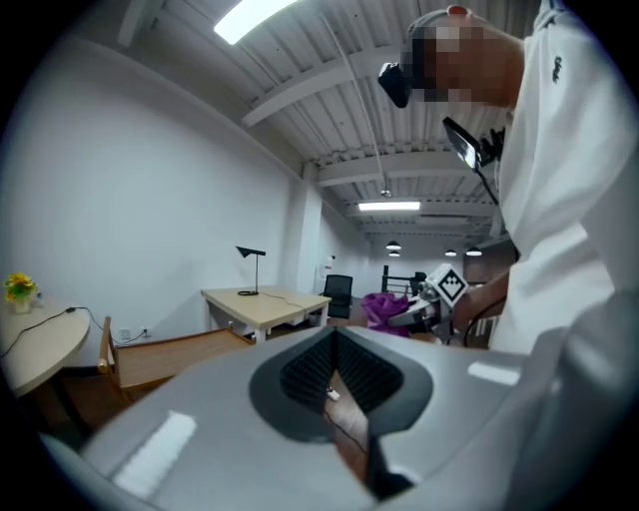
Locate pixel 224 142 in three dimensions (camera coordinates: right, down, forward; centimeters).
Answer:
(-108.6, -120.2, 125.8)

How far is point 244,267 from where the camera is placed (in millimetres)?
1657

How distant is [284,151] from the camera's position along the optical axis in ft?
6.38

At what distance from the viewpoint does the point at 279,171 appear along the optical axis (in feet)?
6.76

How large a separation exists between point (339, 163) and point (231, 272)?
93.90 inches

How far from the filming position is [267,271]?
1973 millimetres

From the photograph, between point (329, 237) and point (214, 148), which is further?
point (329, 237)

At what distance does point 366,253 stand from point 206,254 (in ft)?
16.05

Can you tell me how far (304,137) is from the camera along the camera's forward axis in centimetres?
188.6

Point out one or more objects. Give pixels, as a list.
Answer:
- shelf (165, 354)

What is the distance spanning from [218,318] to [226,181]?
4.878 feet

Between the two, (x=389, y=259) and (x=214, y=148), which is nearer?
(x=214, y=148)

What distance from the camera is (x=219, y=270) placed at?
54.38 inches

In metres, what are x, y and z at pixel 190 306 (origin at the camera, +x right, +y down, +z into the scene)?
(-1.251, 0.523, 1.098)

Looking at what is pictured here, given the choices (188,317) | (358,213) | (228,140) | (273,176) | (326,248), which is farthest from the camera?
(358,213)

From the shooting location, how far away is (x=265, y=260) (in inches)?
76.42

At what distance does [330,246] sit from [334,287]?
1505 millimetres

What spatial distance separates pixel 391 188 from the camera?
3119 mm
